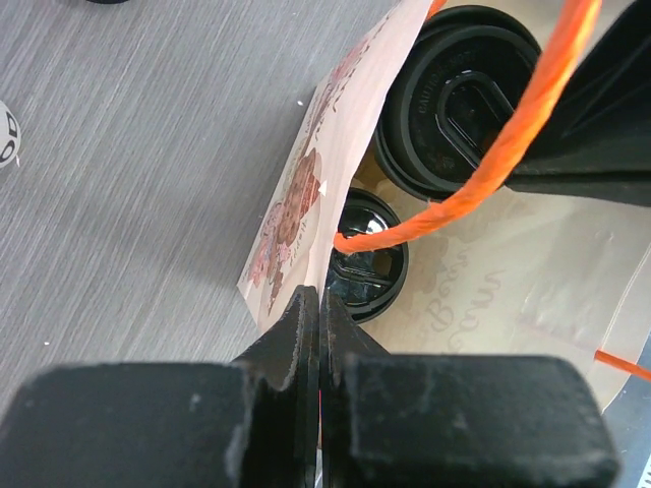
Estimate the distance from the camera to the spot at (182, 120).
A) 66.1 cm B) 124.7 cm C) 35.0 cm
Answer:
C) 35.0 cm
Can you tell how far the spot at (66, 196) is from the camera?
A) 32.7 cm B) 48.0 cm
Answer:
A) 32.7 cm
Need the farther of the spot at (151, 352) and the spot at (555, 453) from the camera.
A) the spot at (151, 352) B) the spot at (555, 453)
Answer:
A) the spot at (151, 352)
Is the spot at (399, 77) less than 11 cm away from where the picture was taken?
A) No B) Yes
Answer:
A) No
